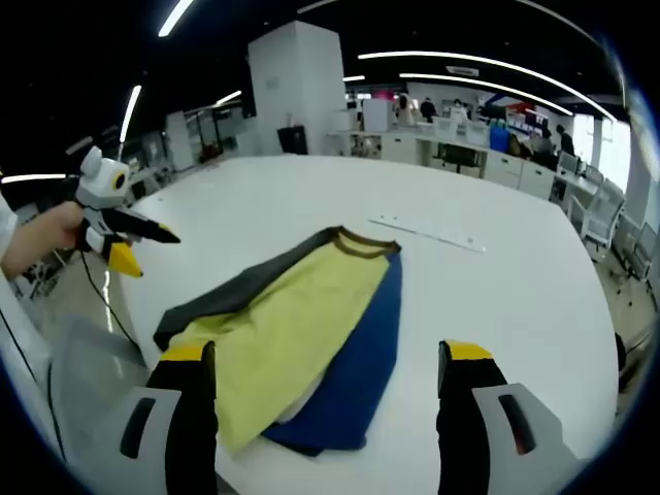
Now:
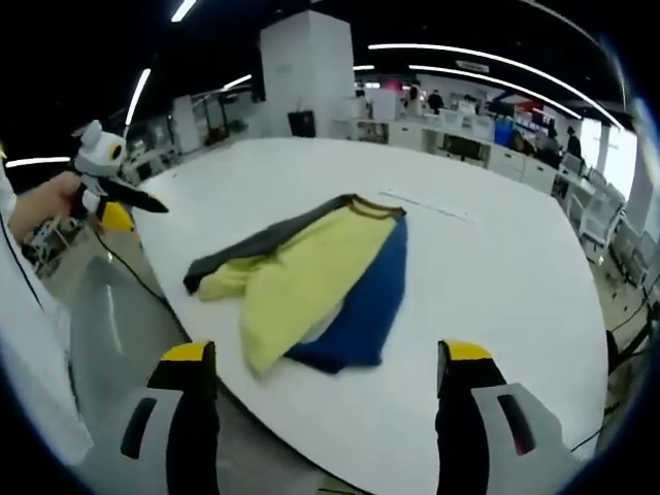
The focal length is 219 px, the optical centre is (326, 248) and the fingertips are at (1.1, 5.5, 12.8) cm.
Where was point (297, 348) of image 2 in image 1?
[273, 430]
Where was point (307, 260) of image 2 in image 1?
[284, 317]
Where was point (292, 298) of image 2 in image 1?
[267, 368]
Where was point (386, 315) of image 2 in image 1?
[374, 388]
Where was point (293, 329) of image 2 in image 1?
[269, 407]
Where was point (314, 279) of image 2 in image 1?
[290, 345]
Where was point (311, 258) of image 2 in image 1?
[289, 314]
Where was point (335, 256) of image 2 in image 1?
[316, 311]
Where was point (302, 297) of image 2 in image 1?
[278, 366]
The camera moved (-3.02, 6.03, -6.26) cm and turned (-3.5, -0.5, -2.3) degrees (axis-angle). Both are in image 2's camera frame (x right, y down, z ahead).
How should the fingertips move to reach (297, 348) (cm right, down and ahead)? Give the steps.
In image 1: (273, 430)
Lens distortion: too large to triangulate
Estimated depth: about 23.7 cm
Right of the camera: about -3.4 cm
Down from the camera: about 11.9 cm
From the fingertips = (right, down, depth) - fingertips = (-3.4, 11.9, 23.7) - (1.1, 5.5, 12.8) = (-4.5, 6.4, 10.9) cm
Is that point where the fingertips would close? no
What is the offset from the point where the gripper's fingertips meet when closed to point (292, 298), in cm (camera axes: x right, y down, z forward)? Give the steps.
In image 1: (267, 368)
Lens distortion: too large to triangulate
Estimated depth: about 29.8 cm
Right of the camera: about -4.7 cm
Down from the camera: about 7.0 cm
From the fingertips = (right, down, depth) - fingertips = (-4.7, 7.0, 29.8) - (1.1, 5.5, 12.8) = (-5.8, 1.5, 17.0) cm
Is that point where the fingertips would close? no
